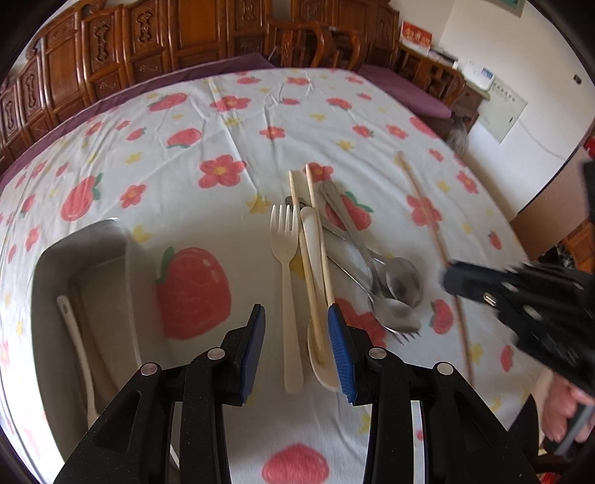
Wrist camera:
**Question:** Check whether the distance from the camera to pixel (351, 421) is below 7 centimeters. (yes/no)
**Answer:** no

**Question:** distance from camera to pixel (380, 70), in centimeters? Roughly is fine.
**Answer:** 88

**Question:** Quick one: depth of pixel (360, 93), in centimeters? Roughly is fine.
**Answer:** 40

